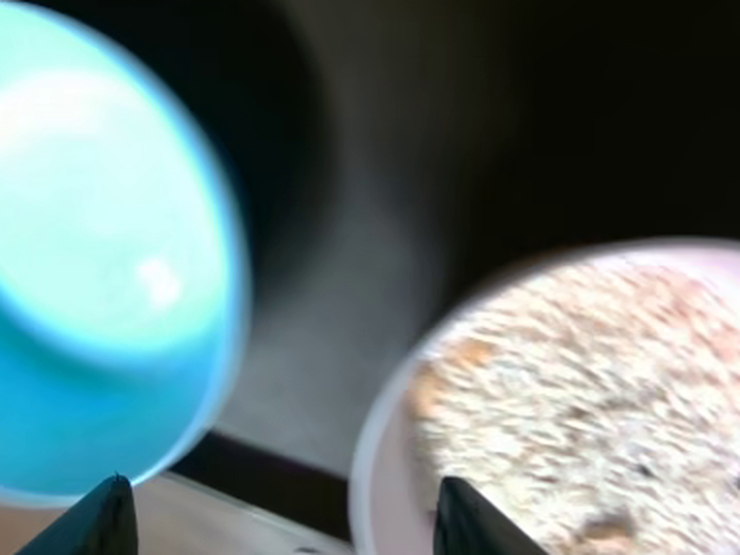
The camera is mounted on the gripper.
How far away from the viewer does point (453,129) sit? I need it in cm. 16.2 centimetres
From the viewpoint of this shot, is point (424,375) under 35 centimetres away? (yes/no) yes
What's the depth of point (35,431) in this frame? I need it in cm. 16.8 centimetres
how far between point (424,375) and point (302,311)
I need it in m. 0.038 metres
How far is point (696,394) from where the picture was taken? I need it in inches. 6.9 inches
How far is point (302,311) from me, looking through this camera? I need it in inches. 7.0 inches
